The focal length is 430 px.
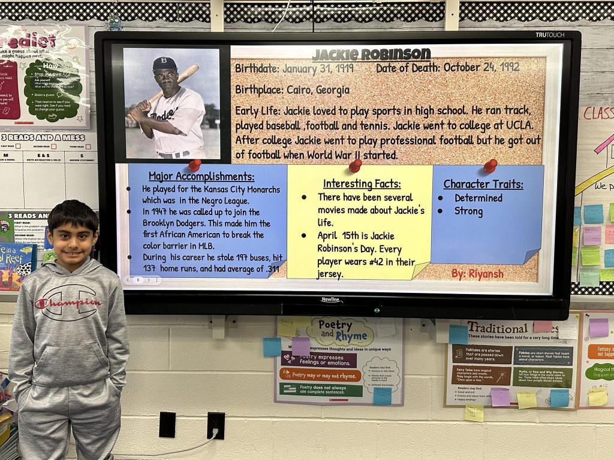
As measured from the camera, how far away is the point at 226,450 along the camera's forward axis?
1764 mm

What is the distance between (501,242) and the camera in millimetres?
1523

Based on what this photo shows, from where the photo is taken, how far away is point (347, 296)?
153 cm

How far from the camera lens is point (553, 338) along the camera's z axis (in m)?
1.69

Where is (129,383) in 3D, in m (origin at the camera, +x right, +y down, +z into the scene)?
(-0.73, 0.63, 1.75)

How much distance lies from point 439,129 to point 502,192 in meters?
0.31

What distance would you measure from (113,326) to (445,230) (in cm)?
118

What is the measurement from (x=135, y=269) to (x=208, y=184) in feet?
1.34

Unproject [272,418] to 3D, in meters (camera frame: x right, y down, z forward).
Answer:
(-0.14, 0.77, 1.75)

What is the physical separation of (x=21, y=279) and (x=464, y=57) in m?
1.87

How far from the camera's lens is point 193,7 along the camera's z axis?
162 centimetres

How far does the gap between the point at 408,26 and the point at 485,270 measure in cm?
95

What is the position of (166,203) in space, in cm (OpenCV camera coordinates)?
(-51, -9, 155)

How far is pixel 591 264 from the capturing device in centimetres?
165

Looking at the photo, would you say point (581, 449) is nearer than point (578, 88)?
No

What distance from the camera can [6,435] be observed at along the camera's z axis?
1.61 meters

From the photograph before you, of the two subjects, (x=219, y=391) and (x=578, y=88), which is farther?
(x=219, y=391)

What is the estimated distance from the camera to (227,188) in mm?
1541

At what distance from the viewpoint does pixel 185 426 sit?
1759 millimetres

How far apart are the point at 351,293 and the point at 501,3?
3.97ft
